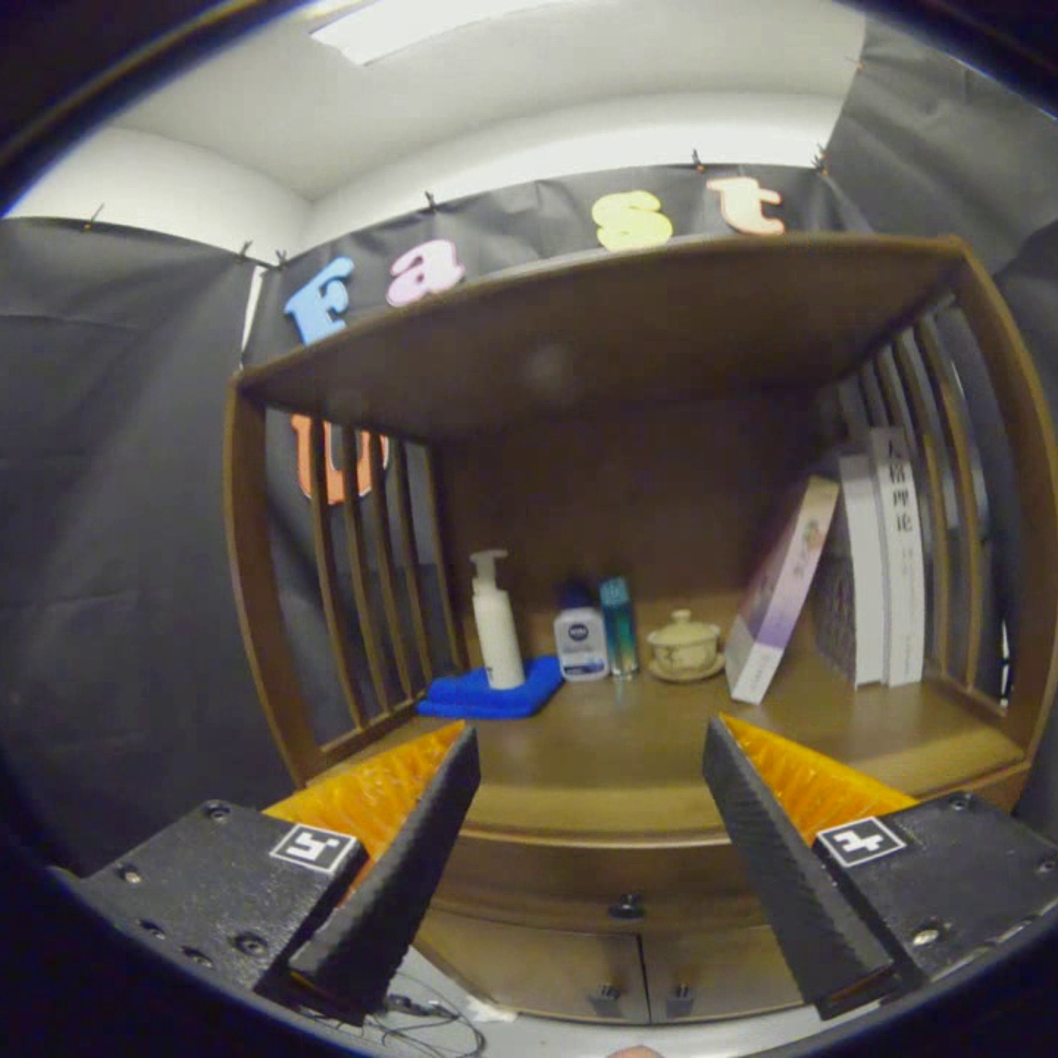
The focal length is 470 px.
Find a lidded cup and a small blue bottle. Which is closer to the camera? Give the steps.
Lidded cup: at (684, 644), depth ≈ 47.3 cm
Small blue bottle: at (581, 641), depth ≈ 53.7 cm
Depths: 47.3 < 53.7
Closer: lidded cup
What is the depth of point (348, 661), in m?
0.388
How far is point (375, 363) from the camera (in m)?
0.316
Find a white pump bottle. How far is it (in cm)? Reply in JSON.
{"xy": [494, 620], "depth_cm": 52.2}
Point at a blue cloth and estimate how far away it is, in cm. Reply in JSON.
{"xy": [488, 703], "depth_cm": 45.1}
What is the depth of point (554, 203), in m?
0.950
